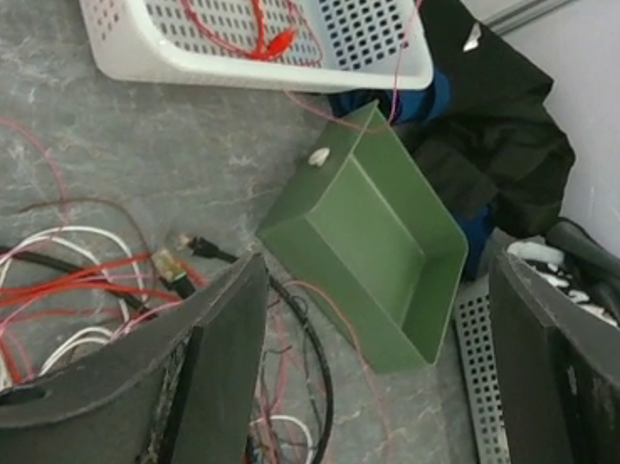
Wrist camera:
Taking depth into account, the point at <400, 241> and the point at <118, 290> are 14 inches apart.
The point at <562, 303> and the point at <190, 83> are 19 inches apart.
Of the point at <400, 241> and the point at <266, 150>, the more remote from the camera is the point at <400, 241>.
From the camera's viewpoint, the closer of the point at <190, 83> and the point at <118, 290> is the point at <118, 290>.
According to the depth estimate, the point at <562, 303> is 4 inches from the camera.
